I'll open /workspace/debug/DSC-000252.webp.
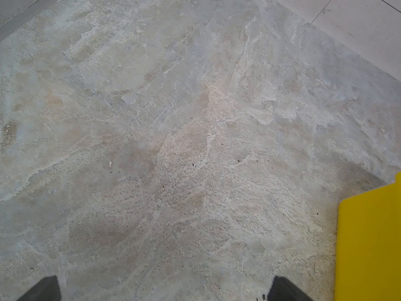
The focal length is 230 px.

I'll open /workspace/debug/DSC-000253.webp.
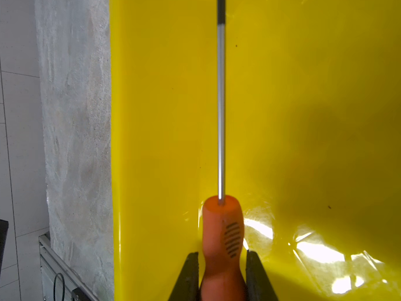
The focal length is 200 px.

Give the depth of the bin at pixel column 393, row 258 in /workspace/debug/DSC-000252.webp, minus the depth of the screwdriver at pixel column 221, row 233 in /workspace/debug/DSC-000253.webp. 11.2 centimeters
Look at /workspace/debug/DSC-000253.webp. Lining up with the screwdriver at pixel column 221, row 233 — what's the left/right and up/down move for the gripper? 0.0 centimeters left, then 2.7 centimeters up
